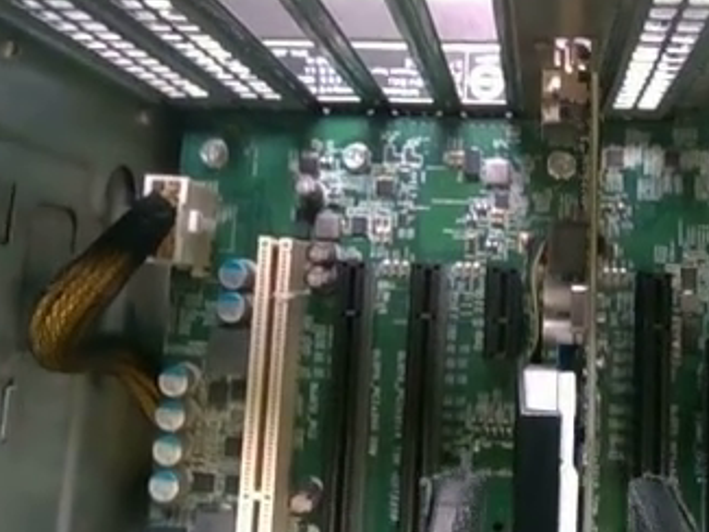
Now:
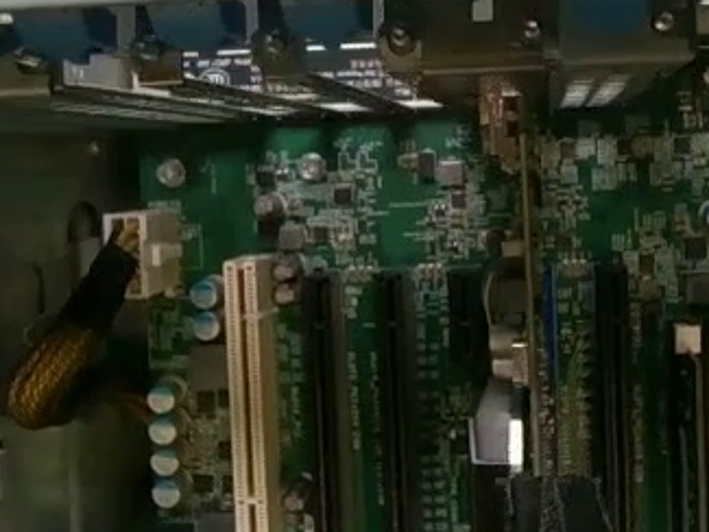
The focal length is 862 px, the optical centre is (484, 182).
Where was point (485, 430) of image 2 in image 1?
[539, 378]
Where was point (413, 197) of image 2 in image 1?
[455, 194]
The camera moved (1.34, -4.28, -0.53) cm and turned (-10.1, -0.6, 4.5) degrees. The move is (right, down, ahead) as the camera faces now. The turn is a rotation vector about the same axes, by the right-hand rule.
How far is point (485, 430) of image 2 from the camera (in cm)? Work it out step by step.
In image 1: (539, 378)
Lens distortion: small
Without the rotation = (539, 378) rotated by (10.1, 0.6, -4.5) degrees = (556, 218)
Disparity in y = 218 − 430 = -212 px
Pixels from centre = 218 − 182 = 36 px
Depth = (focal length × move down − pixels from centre × move ahead) / disparity = (862 × (-4.28) − 36 × (-0.53)) / (-212) = (-3689.36 − (-19.08)) / (-212) = -3670.28 / (-212) = 17.3 cm
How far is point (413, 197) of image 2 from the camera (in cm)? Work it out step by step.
In image 1: (455, 194)
Lens distortion: small
Without the rotation = (455, 194) rotated by (10.1, 0.6, -4.5) degrees = (459, 43)
Disparity in y = 43 − 197 = -154 px
Pixels from centre = 43 − 182 = -139 px
Depth = (focal length × move down − pixels from centre × move ahead) / disparity = (862 × (-4.28) − (-139) × (-0.53)) / (-154) = (-3689.36 − 73.67) / (-154) = -3763.03 / (-154) = 24.4 cm
